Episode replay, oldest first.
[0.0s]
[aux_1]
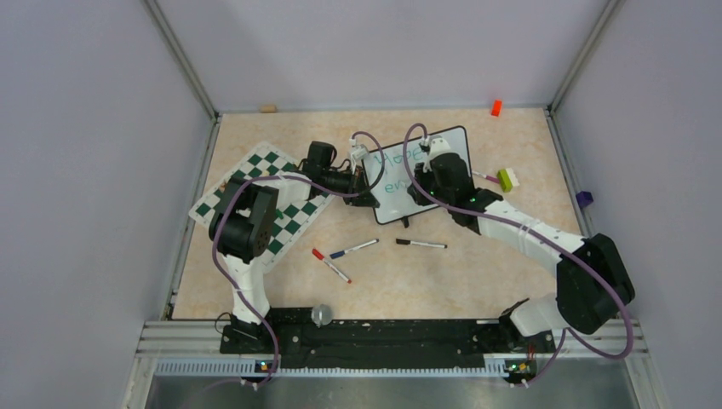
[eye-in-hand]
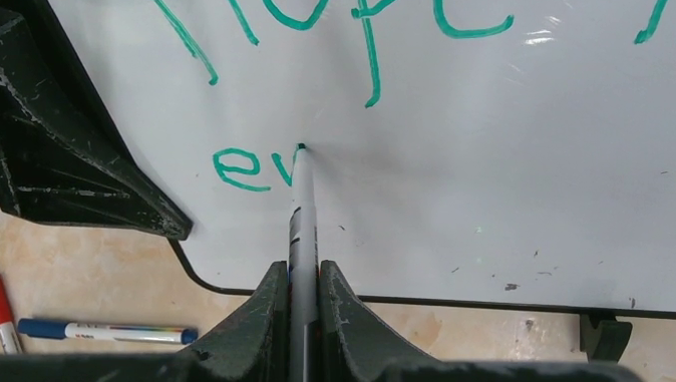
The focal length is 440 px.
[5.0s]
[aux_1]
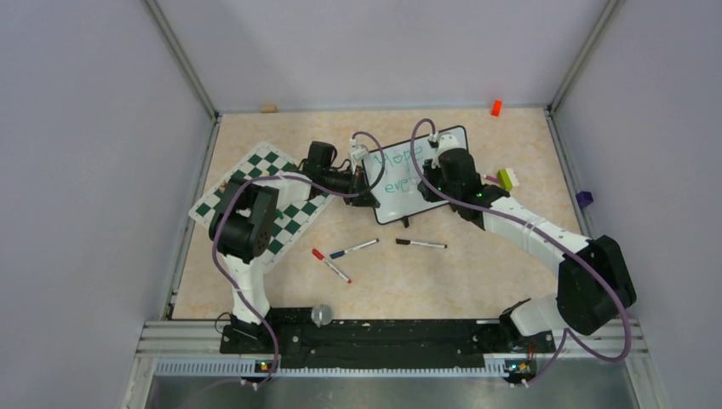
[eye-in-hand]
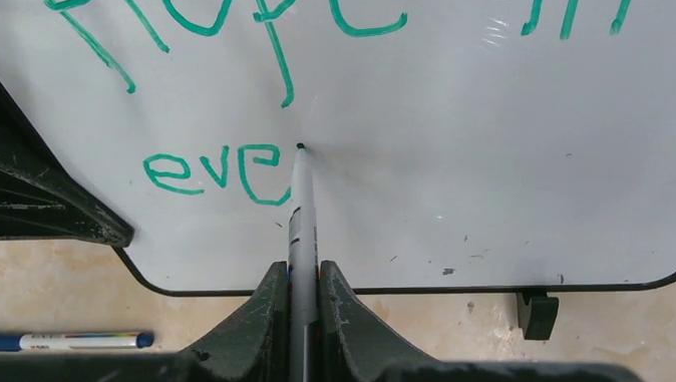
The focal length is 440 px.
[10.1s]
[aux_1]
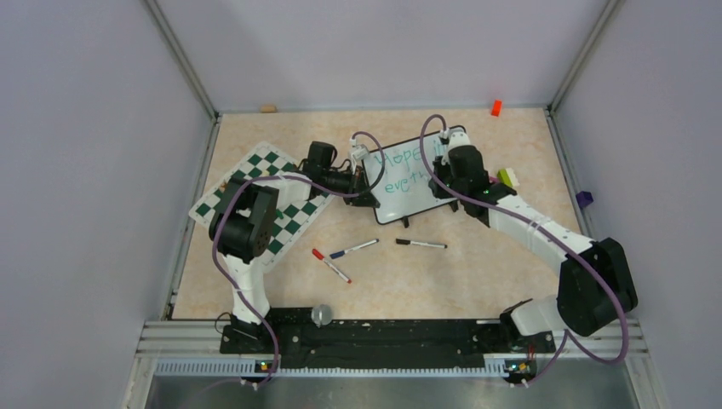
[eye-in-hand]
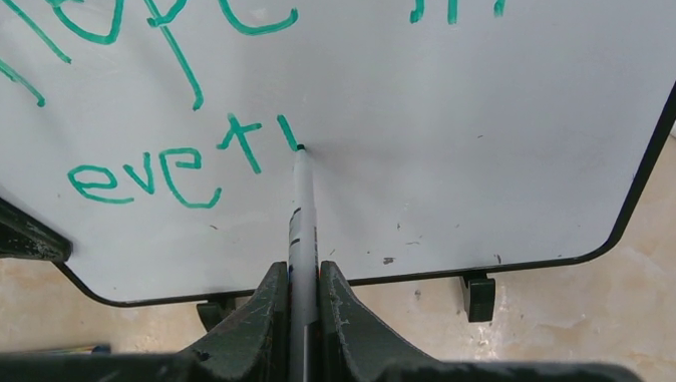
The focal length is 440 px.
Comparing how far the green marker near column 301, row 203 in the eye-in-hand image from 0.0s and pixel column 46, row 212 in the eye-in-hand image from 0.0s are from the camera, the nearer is the green marker near column 301, row 203 in the eye-in-hand image from 0.0s.
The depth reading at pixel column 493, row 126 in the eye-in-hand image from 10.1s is eighteen centimetres.
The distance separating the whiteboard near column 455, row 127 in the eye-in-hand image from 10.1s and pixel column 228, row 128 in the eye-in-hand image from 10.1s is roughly nine centimetres.
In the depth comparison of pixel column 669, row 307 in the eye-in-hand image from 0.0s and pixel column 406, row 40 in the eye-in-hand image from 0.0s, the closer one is pixel column 406, row 40 in the eye-in-hand image from 0.0s.
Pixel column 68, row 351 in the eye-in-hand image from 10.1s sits twenty-eight centimetres from the camera.
